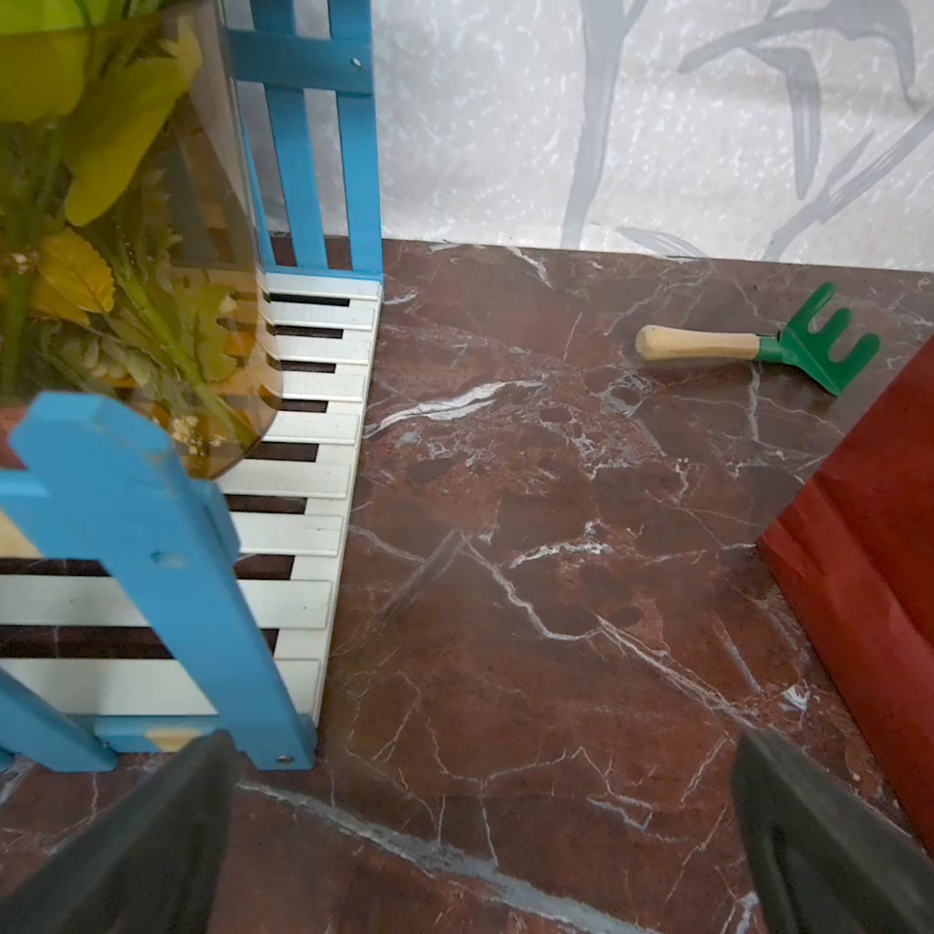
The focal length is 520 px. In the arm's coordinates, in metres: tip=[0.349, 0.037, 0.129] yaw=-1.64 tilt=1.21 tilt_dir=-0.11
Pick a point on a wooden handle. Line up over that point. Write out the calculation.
Wooden handle: pixel (659, 342)
Where the gripper would land: (448, 864)
Error right in the picture ≈ 0.128 m
Error up in the picture ≈ 0.264 m
Picture right, in the arm's axes = (cos(yaw), sin(yaw)) = (cos(-1.64), sin(-1.64)) = (-0.069, -0.998)
Picture up, in the arm's axes = (-sin(yaw), cos(yaw)) = (0.998, -0.069)
Move = error right * picture right + error up * picture up = 0.128 * (-0.069, -0.998) + 0.264 * (0.998, -0.069) = (0.255, -0.146) m
New position = tip + move = (0.349, 0.037) + (0.255, -0.146) = (0.604, -0.109) m
Distance to move = sqrt(0.255^2 + (-0.146)^2) = 0.294 m
Lined up before the move (within 0.02 m)? 0.294 >= 0.02, so no
